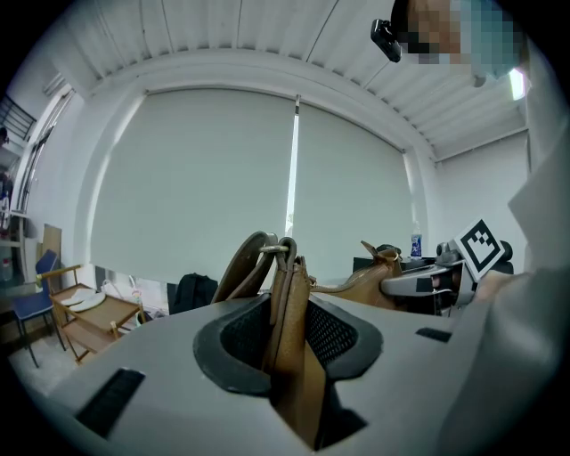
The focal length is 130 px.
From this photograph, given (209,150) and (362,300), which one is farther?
(209,150)

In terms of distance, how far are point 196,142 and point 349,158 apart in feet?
4.654

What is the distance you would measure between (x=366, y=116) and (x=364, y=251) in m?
1.599

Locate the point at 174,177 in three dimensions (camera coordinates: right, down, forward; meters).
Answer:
(-0.838, -0.366, 0.793)

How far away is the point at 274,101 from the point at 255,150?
66.1 cm

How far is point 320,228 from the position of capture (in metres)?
1.051

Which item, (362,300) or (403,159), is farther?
(403,159)

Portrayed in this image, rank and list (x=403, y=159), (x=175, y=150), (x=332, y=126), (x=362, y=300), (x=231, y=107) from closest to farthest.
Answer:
(x=362, y=300)
(x=175, y=150)
(x=231, y=107)
(x=332, y=126)
(x=403, y=159)

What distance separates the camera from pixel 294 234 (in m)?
0.994

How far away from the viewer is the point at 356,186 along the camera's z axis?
1202mm

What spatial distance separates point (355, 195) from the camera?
118.7 cm

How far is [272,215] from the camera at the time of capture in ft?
3.222

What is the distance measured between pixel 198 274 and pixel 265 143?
1.111 m

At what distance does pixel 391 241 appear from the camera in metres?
1.283

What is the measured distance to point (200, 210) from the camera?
0.842 m

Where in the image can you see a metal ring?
(268,250)

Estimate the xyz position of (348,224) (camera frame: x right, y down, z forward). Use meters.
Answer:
(0.550, -0.016, 1.129)

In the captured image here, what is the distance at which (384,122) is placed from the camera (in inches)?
48.63
